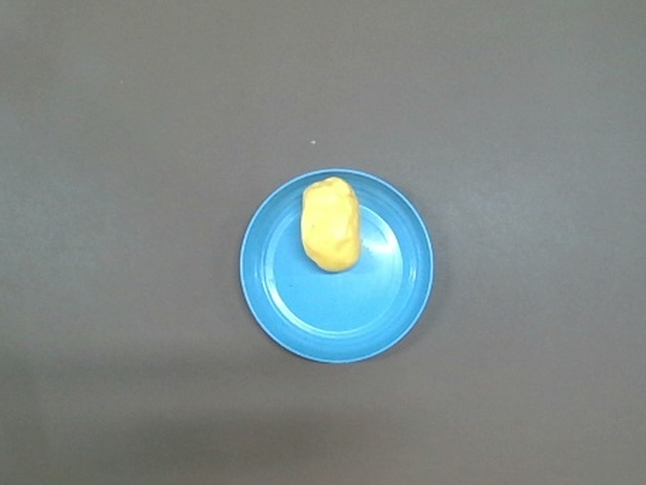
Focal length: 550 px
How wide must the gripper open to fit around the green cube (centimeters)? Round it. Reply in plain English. There isn't a green cube in this view.
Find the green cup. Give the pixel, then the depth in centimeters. I can't spot any green cup.
